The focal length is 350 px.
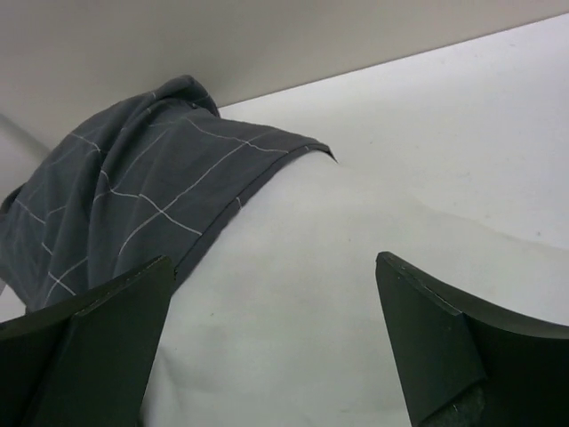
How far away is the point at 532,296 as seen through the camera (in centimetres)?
30.9

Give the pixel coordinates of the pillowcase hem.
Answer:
[133, 197]

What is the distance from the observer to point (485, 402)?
6.9cm

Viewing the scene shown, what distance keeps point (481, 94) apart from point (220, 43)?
385 millimetres

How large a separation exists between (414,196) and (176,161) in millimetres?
267

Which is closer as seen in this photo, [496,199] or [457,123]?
[496,199]

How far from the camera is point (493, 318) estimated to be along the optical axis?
0.258 feet

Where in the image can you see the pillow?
(151,187)

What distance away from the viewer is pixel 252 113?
1.997ft

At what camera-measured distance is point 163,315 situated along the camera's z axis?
5.38 inches

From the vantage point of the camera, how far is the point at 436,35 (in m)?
0.505

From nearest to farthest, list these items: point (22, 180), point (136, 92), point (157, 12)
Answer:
point (157, 12), point (136, 92), point (22, 180)

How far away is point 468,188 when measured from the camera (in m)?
0.388

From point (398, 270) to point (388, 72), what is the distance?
0.492 m

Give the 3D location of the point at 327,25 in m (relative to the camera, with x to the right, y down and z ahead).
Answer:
(0.060, -0.278, 0.508)

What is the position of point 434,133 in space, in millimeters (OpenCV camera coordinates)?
(188, -104, 443)

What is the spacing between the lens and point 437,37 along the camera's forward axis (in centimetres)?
50.8

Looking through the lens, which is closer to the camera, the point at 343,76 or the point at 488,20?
the point at 488,20

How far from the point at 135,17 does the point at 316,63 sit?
0.283 m
